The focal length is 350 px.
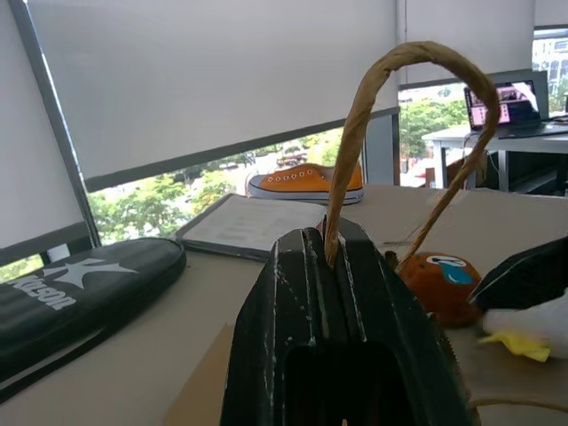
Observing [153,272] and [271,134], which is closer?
[153,272]

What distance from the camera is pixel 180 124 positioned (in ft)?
2.64

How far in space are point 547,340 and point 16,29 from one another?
792mm

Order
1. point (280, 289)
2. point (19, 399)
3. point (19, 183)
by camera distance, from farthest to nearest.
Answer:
1. point (19, 183)
2. point (19, 399)
3. point (280, 289)

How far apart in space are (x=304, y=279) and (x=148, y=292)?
1.425 ft

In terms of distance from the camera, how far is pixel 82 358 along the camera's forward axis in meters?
0.36

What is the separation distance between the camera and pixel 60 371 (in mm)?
351

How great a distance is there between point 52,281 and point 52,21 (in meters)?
0.46

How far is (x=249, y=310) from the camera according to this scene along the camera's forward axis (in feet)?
0.21

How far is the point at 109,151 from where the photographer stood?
703 mm

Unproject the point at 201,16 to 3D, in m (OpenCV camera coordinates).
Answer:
(-0.186, -0.448, 0.795)

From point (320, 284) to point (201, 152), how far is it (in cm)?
83.8

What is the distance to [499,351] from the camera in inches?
11.24

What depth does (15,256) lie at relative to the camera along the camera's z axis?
1.948ft

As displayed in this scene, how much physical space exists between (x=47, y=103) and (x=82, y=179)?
5.56 inches

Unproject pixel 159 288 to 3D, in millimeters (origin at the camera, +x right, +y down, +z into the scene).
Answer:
(-164, 102, 464)

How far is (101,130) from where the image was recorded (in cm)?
68.6

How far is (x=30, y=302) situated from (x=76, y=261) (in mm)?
119

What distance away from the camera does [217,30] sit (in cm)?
83.1

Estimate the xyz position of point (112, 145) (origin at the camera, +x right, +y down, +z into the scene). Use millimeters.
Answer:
(-344, -134, 704)

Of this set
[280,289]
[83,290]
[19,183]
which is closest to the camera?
[280,289]

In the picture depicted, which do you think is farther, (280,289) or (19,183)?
(19,183)
